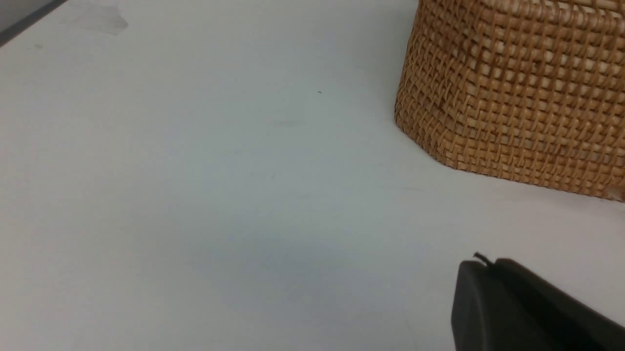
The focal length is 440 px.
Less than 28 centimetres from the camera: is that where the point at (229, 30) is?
No.

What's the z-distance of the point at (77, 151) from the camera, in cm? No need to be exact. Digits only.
28

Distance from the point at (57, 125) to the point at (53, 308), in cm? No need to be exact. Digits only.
14

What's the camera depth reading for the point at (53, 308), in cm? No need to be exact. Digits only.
21

